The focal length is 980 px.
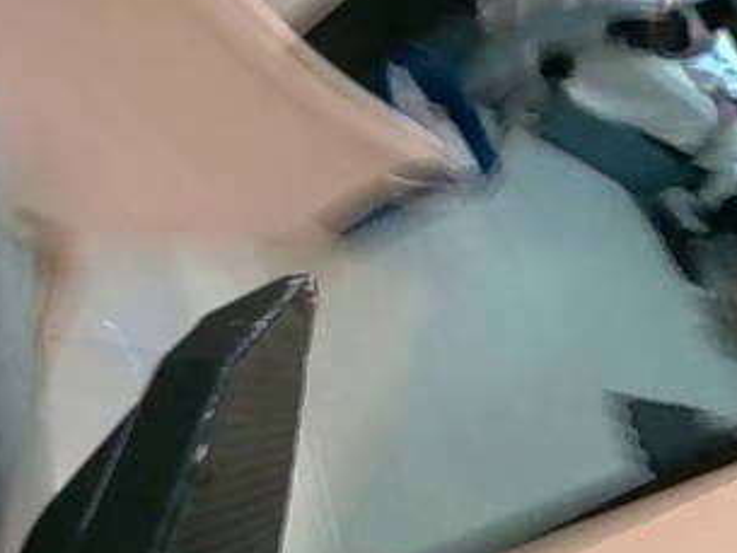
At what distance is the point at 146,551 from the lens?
72 millimetres

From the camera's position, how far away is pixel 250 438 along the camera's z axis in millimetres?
89

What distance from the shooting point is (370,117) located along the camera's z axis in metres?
0.57

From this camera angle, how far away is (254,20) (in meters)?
0.51

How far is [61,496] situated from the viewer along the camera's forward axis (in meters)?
0.08

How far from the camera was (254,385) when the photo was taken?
9.1 cm

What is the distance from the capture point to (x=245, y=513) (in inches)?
3.41
